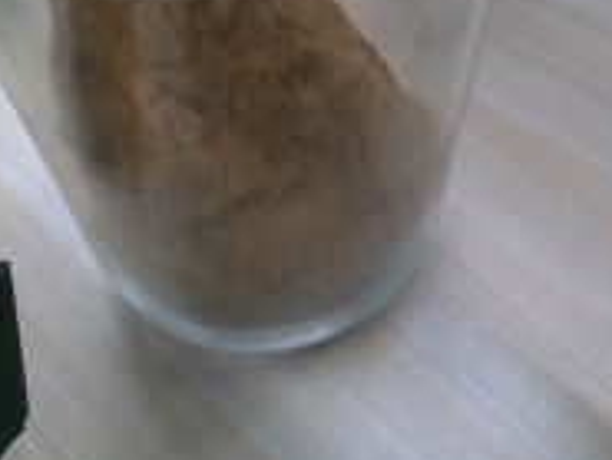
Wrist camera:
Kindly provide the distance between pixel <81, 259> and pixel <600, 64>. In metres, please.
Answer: 0.133
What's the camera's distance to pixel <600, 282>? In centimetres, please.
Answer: 14.9
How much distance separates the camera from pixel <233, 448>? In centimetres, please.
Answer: 13.4
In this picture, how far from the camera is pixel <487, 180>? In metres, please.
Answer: 0.163
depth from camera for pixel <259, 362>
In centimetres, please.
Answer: 14.3
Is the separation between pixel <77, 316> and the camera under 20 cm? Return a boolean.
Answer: True
